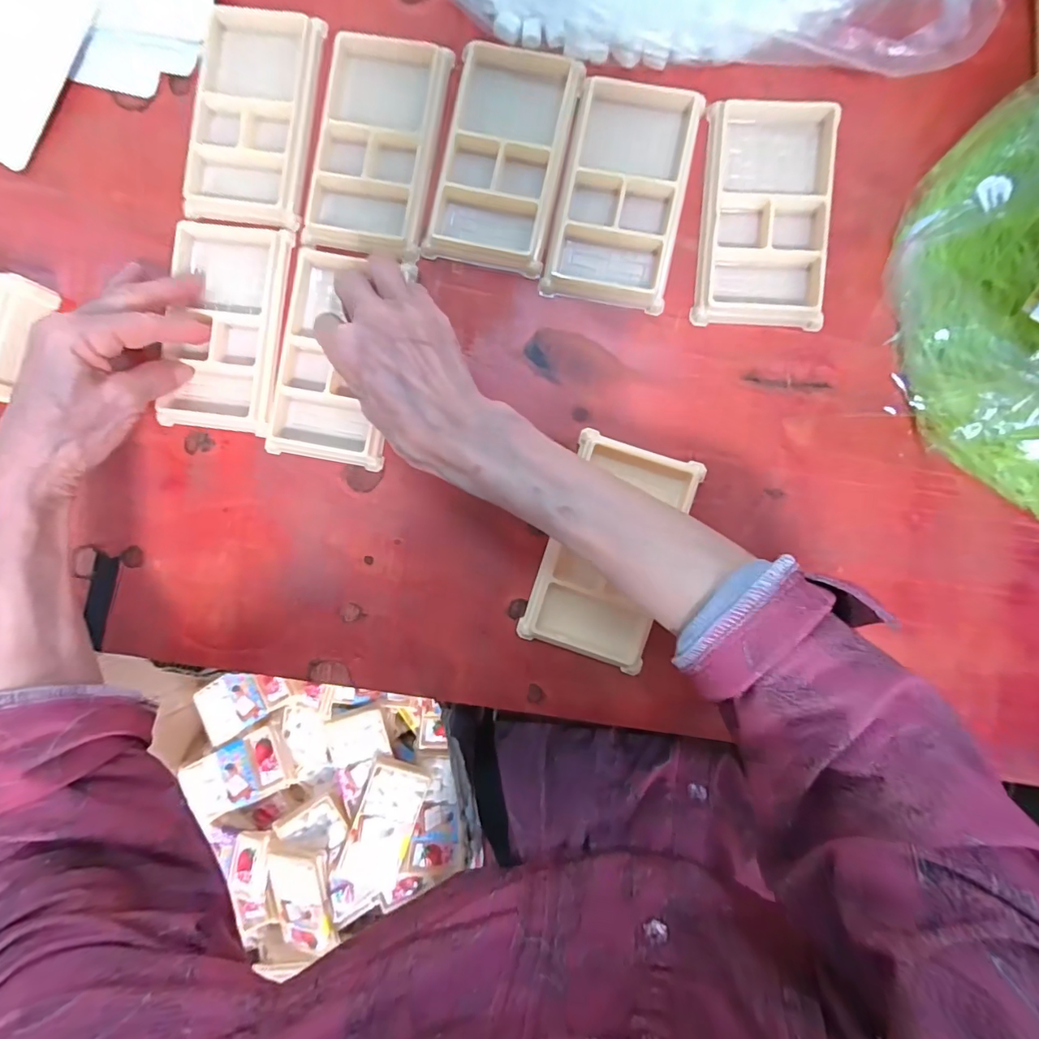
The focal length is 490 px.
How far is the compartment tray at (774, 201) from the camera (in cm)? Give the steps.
Endpoints: (775, 101), (756, 325)
Physical size ≈ 14.0 cm
Size in the image = √((775 − 756)² + (325 − 101)²) = 225 px
Depth = focal length × physical size / size in the image = 490 × 14.0 / 225 = 30.5 cm
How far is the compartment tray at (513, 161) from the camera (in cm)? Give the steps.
Endpoints: (527, 50), (480, 266)
Physical size ≈ 14.2 cm
Size in the image = √((527 − 480)² + (266 − 50)²) = 221 px
Depth = focal length × physical size / size in the image = 490 × 14.2 / 221 = 31.5 cm
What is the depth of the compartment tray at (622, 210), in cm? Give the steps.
Endpoints: (644, 84), (599, 303)
Physical size ≈ 14.2 cm
Size in the image = √((644 − 599)² + (303 − 84)²) = 224 px
Depth = focal length × physical size / size in the image = 490 × 14.2 / 224 = 31.1 cm
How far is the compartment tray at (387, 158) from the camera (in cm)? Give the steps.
Endpoints: (396, 38), (359, 253)
Physical size ≈ 14.4 cm
Size in the image = √((396 − 359)² + (253 − 38)²) = 218 px
Depth = focal length × physical size / size in the image = 490 × 14.4 / 218 = 32.4 cm
